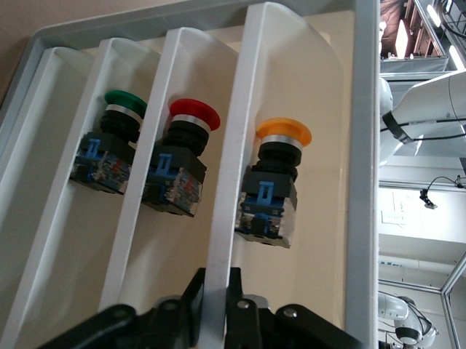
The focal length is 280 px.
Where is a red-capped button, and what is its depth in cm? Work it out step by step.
Position in the image: (196, 108)
Edges: (172, 103), (220, 121)
Apparent size = √((220 - 172)² + (121 - 103)²) = 51 px
True size ≈ 3.5 cm
Depth = focal length × true size / apparent size = 280 × 3.5 / 51 = 19.2 cm
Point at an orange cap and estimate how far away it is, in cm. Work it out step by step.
Position in the image: (280, 126)
Edges: (259, 125), (311, 134)
Apparent size = √((311 - 259)² + (134 - 125)²) = 53 px
True size ≈ 3.3 cm
Depth = focal length × true size / apparent size = 280 × 3.3 / 53 = 17.4 cm
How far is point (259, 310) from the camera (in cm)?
12.0
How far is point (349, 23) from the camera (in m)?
0.177
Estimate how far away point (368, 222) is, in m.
0.121
